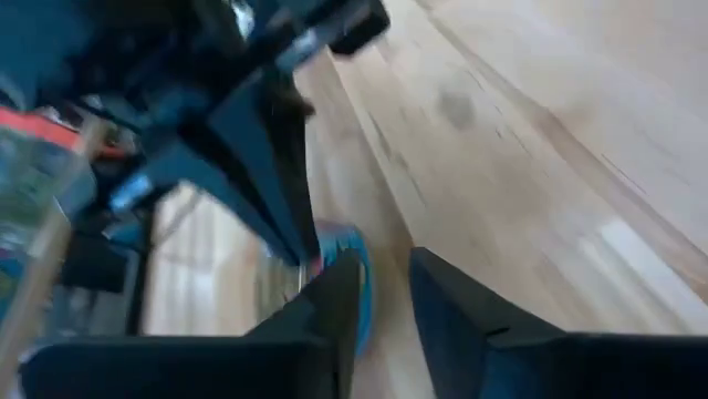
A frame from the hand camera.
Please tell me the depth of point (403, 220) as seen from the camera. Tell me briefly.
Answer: I'd say 0.224 m.
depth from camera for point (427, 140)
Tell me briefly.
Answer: Approximately 0.234 m.
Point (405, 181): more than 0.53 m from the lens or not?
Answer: nope
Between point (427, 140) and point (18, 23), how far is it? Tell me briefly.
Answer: That's roughly 0.195 m.
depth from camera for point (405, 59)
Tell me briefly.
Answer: Somewhere near 0.281 m.
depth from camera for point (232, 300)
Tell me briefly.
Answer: About 0.331 m from the camera.
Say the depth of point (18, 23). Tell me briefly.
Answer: Roughly 0.107 m.
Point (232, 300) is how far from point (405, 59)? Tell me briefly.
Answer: About 0.260 m, straight-line.
